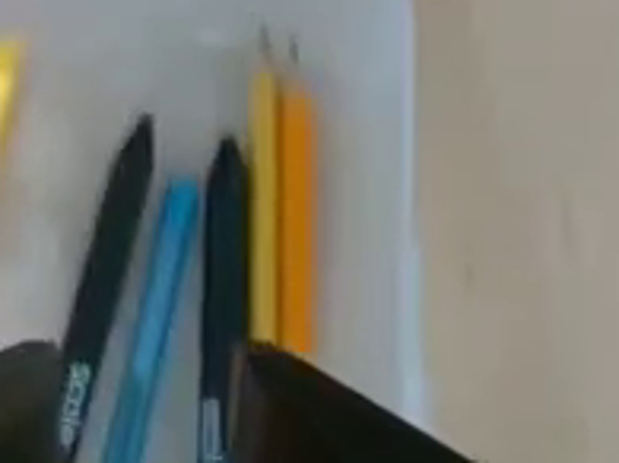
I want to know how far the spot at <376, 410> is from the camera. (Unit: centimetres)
9.4
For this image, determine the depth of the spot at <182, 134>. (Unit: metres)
0.248
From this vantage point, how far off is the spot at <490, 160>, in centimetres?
25.4
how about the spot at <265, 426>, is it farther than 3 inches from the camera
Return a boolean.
True
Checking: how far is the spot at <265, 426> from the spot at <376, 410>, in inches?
0.4
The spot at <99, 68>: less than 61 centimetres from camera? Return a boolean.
True
